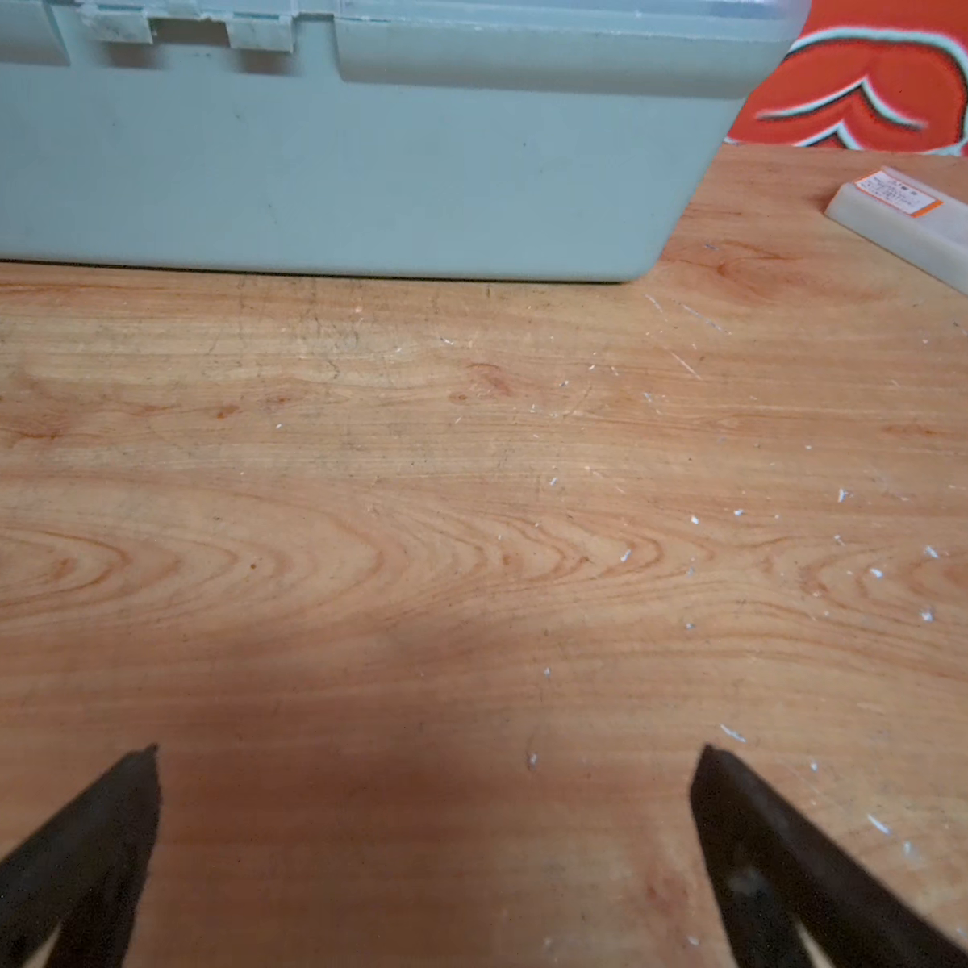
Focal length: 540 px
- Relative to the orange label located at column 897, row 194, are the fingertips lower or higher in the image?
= lower
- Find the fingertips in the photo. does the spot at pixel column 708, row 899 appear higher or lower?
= lower
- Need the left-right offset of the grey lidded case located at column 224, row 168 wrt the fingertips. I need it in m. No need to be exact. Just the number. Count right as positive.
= -0.08
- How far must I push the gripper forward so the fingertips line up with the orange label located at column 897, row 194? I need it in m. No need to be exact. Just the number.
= 0.29
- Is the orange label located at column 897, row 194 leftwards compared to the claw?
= no
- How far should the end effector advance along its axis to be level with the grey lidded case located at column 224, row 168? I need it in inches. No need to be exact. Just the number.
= 7
